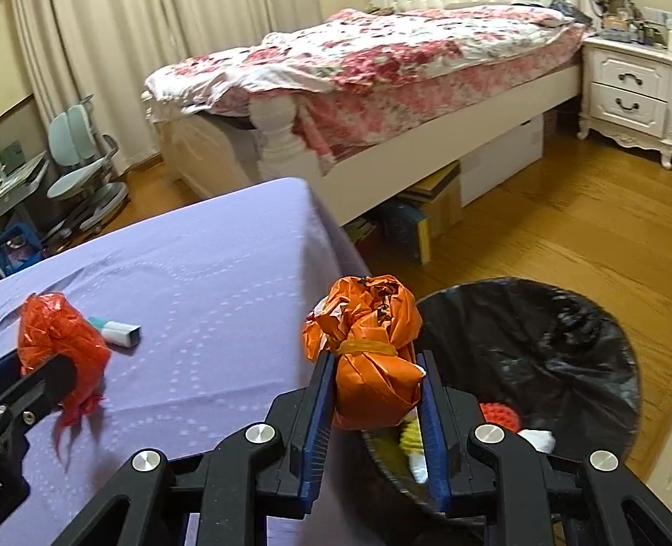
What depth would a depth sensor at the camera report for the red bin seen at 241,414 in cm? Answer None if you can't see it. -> None
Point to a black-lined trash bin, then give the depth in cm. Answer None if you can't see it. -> 548,346, 35.9 centimetres
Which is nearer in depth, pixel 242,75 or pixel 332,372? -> pixel 332,372
